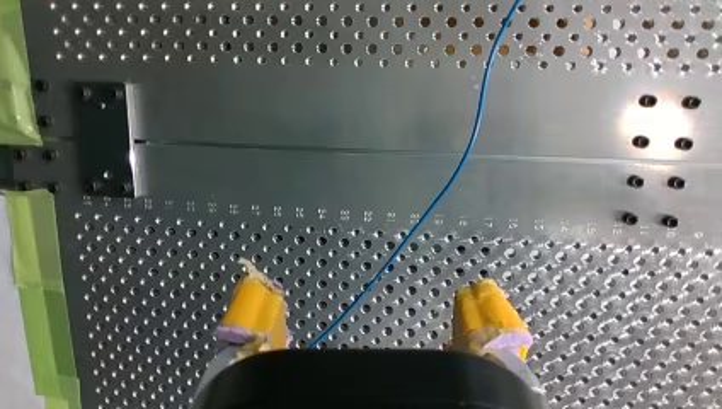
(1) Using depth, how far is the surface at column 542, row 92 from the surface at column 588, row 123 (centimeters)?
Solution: 4.2 cm
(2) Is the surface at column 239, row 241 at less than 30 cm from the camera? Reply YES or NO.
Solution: NO
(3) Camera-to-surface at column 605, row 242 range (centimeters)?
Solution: 41.1 cm
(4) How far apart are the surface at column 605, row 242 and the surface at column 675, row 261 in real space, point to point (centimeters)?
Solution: 5.5 cm
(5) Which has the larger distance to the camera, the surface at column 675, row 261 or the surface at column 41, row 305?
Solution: the surface at column 41, row 305
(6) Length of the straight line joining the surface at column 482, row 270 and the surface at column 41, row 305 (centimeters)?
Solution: 42.6 cm
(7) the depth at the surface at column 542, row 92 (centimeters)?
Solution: 39.1 cm
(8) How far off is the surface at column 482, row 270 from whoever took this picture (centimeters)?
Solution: 43.2 cm
